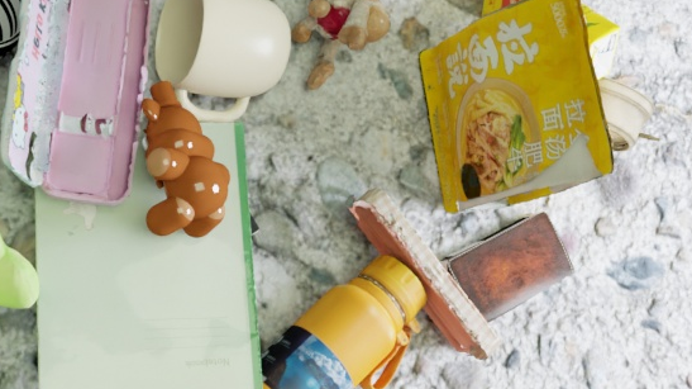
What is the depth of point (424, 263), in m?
1.024
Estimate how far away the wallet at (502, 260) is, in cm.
110.3
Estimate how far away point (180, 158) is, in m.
0.916
